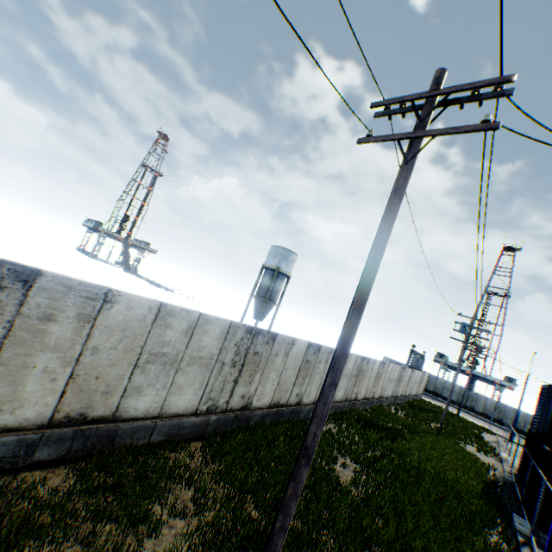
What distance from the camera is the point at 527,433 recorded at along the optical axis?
1867cm

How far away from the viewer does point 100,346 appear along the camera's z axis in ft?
19.2

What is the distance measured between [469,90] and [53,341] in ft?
28.6

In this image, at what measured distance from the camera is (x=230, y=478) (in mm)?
7105

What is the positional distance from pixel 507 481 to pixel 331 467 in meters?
14.2

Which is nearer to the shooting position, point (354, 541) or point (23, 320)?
point (23, 320)

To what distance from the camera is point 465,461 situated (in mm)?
16047

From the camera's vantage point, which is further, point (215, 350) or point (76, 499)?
point (215, 350)

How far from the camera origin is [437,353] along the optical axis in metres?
60.1

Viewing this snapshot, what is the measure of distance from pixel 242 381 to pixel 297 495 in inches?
211

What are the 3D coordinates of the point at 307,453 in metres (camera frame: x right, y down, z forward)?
(0.50, 2.83, 4.41)

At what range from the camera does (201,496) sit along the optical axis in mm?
5992

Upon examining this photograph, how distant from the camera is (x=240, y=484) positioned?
698cm

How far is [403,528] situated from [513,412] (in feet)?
168

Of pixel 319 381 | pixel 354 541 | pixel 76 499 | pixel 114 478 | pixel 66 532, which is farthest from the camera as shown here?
pixel 319 381

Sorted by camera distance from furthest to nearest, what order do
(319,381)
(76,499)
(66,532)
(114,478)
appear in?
1. (319,381)
2. (114,478)
3. (76,499)
4. (66,532)

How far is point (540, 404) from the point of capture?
1600 cm

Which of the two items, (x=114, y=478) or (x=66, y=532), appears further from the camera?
(x=114, y=478)

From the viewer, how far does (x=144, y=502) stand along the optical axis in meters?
5.36

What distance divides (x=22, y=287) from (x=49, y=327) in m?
0.86

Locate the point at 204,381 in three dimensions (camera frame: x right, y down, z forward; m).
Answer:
(-2.12, 3.15, 8.22)

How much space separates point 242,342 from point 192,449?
10.9 ft

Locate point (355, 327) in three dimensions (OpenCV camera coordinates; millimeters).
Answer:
(1340, 862, 4637)
